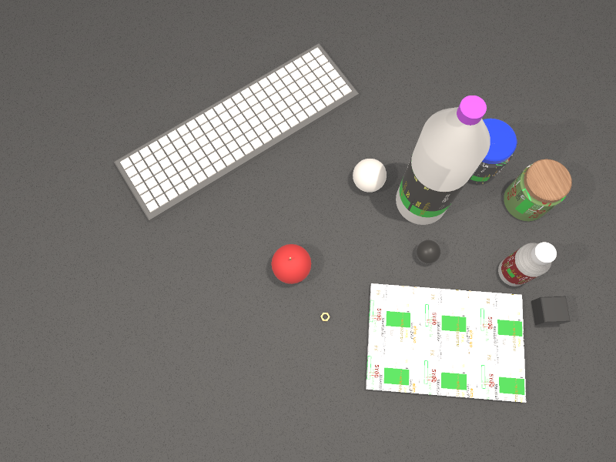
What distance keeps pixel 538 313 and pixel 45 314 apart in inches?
31.16

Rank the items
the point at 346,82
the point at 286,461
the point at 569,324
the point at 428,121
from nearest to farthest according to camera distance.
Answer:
the point at 428,121 < the point at 286,461 < the point at 569,324 < the point at 346,82

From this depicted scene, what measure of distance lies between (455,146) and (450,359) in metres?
0.349

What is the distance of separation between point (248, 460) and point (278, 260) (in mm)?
303

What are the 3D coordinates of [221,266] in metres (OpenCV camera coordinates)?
(-0.144, 0.060, 0.864)

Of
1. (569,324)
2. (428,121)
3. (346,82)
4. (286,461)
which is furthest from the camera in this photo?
(346,82)

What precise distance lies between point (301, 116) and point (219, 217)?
0.757ft

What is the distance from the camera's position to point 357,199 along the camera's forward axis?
0.894 meters

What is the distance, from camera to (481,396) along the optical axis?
2.577ft

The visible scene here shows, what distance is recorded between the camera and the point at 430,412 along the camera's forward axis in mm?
792

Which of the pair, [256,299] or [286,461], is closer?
[286,461]

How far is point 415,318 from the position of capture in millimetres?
821

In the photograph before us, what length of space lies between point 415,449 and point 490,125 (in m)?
0.515

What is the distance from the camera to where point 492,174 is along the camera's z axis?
0.854 m

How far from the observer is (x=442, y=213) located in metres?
0.847

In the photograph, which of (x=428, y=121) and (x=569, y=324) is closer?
(x=428, y=121)

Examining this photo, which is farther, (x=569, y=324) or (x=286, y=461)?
(x=569, y=324)

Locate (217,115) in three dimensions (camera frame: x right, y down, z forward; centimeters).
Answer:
(-16.2, -20.8, 93.0)

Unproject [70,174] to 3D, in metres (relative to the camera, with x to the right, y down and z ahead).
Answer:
(-0.421, -0.100, 0.918)

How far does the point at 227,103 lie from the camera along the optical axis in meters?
0.933

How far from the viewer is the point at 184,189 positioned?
887mm

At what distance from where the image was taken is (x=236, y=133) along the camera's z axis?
0.916 meters

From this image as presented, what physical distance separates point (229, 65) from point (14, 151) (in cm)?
42.0
